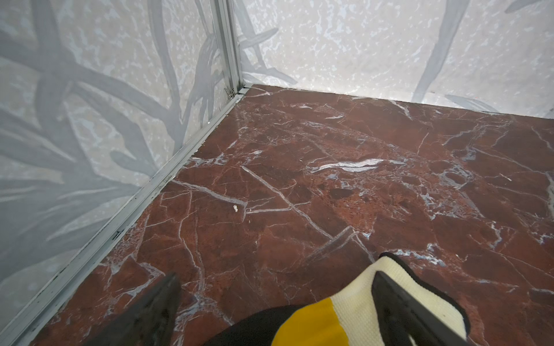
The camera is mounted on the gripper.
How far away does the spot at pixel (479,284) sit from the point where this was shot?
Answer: Roughly 16.1 cm from the viewpoint.
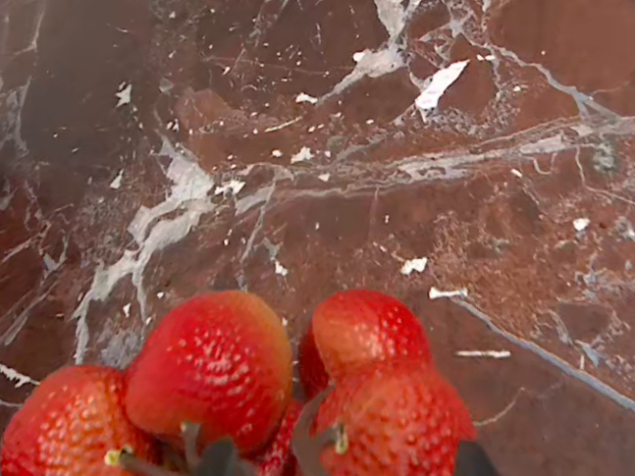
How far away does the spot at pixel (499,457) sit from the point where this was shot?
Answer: Roughly 19.3 cm from the viewpoint.
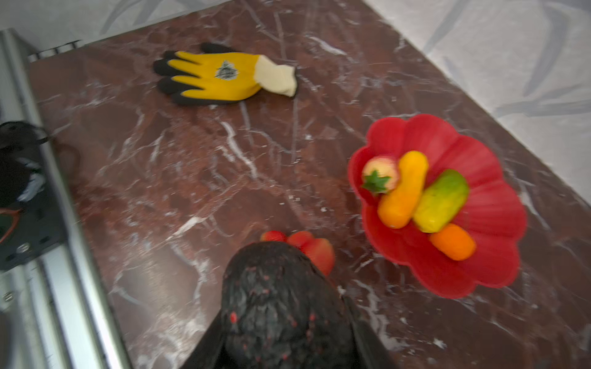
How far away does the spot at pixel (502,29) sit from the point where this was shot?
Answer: Roughly 39.0 cm from the viewpoint.
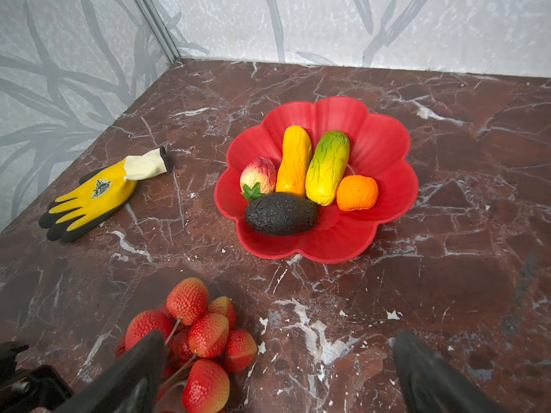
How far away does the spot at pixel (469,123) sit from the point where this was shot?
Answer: Roughly 33.6 cm from the viewpoint.
